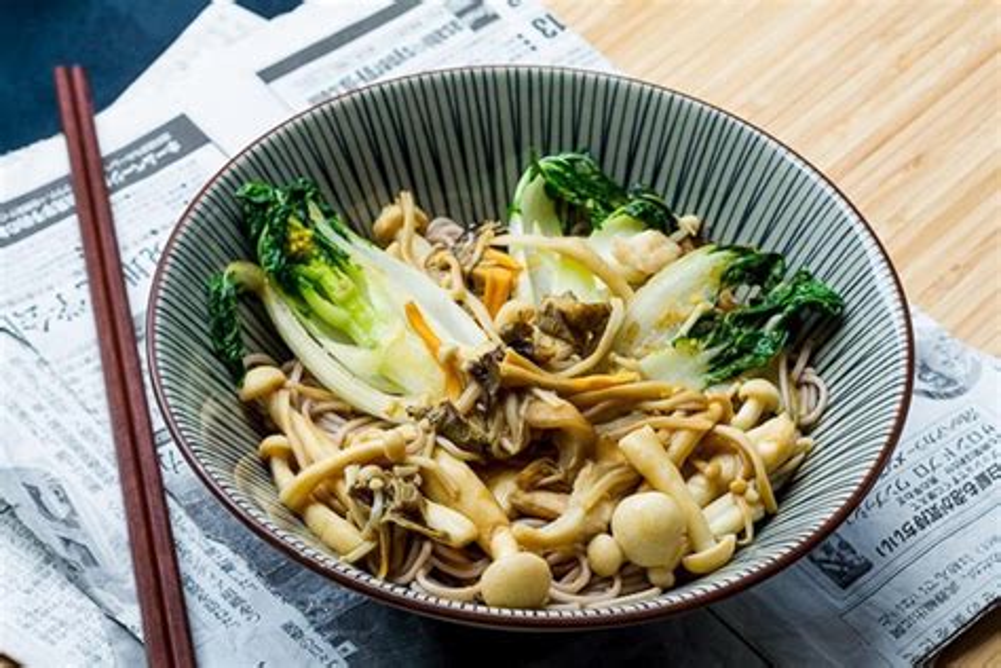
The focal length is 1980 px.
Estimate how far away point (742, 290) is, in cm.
57.7
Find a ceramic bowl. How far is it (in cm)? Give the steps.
Location: (478, 182)
Edges: (167, 258), (902, 309)
Apparent span = sqrt((902 - 167)**2 + (309 - 258)**2) = 737 px
True span ~ 21.6 cm
Distance = focal length * true span / apparent span = 1980 * 21.6 / 737 = 58.0 cm
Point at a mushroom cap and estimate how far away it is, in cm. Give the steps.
Location: (649, 529)
Edges: (632, 495), (666, 565)
Apparent span = sqrt((666 - 632)**2 + (565 - 495)**2) = 78 px
True span ~ 2.0 cm
Distance = focal length * true span / apparent span = 1980 * 2.0 / 78 = 50.8 cm
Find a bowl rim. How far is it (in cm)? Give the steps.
Location: (495, 616)
Edges: (146, 356), (894, 438)
Apparent span = sqrt((894 - 146)**2 + (438 - 356)**2) = 752 px
True span ~ 18.0 cm
Distance = focal length * true span / apparent span = 1980 * 18.0 / 752 = 47.4 cm
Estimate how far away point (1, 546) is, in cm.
56.8
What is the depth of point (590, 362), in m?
0.536
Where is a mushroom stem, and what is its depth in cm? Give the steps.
Location: (490, 535)
Edges: (436, 453), (535, 605)
Apparent span = sqrt((535 - 436)**2 + (605 - 453)**2) = 181 px
True span ~ 4.5 cm
Distance = focal length * true span / apparent span = 1980 * 4.5 / 181 = 49.2 cm
